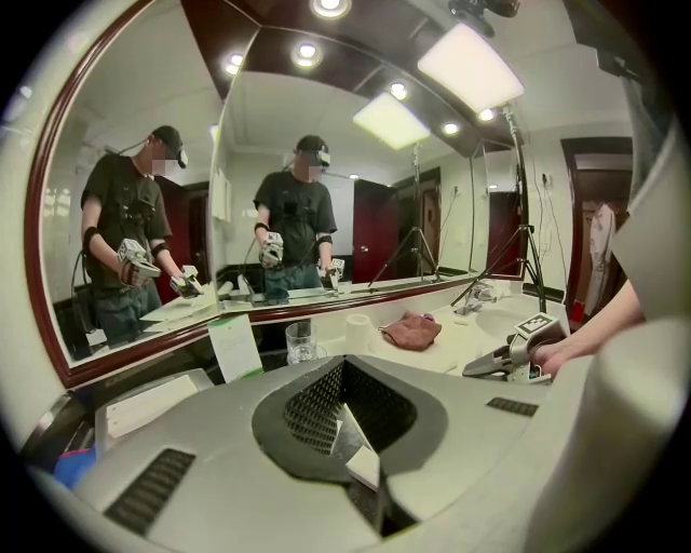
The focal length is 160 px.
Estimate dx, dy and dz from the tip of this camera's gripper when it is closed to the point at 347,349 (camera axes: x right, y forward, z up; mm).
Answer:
(10, 318, -158)

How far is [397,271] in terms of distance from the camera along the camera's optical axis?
2.316 m

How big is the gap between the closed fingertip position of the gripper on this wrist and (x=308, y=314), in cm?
34.9

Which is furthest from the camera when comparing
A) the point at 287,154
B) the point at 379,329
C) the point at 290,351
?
the point at 287,154

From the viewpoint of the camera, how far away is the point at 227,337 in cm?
29.9

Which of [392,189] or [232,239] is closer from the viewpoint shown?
[232,239]

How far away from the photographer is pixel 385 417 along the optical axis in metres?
0.061

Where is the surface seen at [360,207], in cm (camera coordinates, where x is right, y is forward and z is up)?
(23.5, 189.4, 80.1)

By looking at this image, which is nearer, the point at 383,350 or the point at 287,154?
the point at 383,350

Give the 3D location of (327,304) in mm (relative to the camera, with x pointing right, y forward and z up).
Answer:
(-38, 469, -89)

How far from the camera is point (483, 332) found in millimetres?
484

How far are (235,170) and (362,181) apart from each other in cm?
145.0

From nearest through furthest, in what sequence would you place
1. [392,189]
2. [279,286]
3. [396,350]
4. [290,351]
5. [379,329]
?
[290,351] < [396,350] < [379,329] < [279,286] < [392,189]

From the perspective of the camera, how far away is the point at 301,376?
75mm

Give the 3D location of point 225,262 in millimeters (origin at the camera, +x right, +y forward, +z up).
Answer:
(-1139, 1409, 104)

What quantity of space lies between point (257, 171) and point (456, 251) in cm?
221.2

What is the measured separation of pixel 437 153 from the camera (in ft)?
4.537

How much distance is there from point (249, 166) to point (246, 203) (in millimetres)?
418

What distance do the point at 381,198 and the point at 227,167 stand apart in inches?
72.13

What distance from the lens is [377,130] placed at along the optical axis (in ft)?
2.698

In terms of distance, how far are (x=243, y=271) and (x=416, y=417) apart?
1860 mm

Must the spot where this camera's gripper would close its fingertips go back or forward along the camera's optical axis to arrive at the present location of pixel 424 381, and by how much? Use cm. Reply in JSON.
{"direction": "back", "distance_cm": 4.8}

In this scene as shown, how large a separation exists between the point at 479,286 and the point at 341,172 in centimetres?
211.7

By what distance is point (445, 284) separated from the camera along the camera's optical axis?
2.334 feet

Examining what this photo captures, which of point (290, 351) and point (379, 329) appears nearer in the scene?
point (290, 351)

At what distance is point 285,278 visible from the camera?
1.016 m

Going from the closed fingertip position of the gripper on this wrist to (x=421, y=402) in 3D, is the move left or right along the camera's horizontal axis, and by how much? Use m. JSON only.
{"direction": "right", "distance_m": 0.022}
